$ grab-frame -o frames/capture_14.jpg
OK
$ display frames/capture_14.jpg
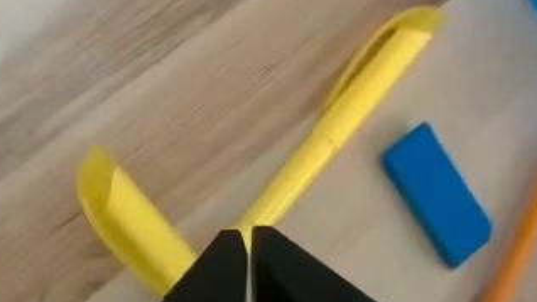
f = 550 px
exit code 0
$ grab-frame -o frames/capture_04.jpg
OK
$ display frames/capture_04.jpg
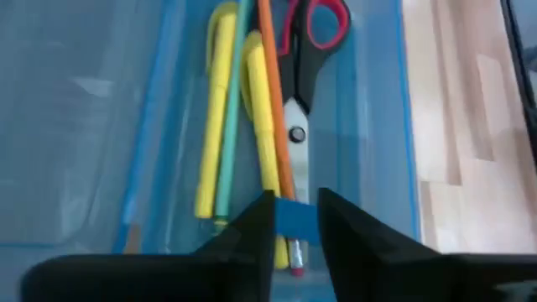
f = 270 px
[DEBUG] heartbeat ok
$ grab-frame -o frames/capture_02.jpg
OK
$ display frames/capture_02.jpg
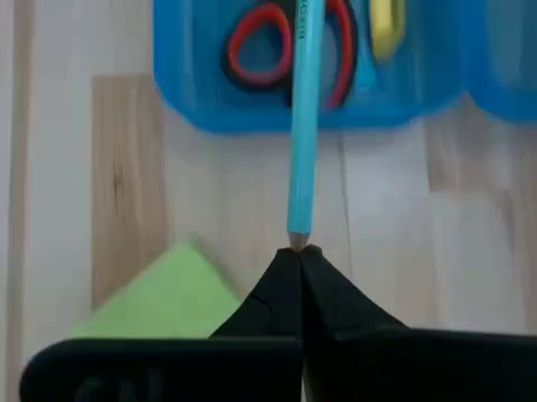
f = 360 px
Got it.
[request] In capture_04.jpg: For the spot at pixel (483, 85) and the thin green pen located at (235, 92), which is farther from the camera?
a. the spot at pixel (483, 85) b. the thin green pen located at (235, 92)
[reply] a
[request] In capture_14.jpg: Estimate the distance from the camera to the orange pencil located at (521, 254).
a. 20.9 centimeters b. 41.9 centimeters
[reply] a
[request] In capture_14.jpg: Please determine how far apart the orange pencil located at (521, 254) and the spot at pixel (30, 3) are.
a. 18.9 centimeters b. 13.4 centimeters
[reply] a
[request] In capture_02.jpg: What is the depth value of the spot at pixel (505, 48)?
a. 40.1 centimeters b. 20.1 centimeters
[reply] b
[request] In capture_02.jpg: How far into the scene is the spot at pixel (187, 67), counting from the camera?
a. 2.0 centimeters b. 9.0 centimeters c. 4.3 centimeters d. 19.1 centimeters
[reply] d
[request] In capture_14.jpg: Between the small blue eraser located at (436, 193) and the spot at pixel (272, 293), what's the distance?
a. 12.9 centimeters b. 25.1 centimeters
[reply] a
